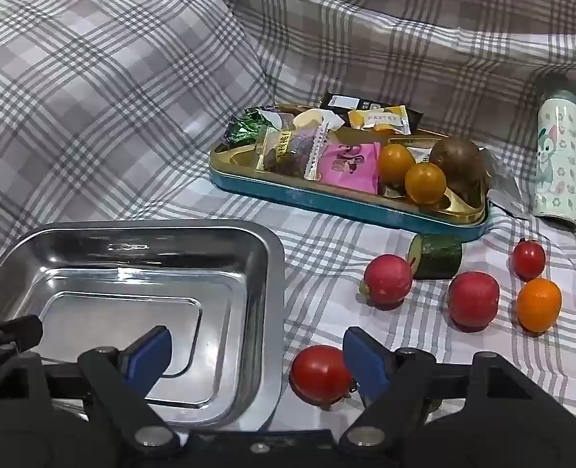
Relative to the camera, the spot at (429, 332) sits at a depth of 0.235 m.
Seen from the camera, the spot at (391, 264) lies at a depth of 0.245 m.
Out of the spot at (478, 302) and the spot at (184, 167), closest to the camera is the spot at (478, 302).
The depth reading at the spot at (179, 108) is 0.410 m.
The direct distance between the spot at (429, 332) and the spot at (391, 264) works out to 0.057 m.
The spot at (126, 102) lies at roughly 0.357 m from the camera.
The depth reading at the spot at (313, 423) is 0.187 m.
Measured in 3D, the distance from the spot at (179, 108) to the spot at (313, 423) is 0.374 m.
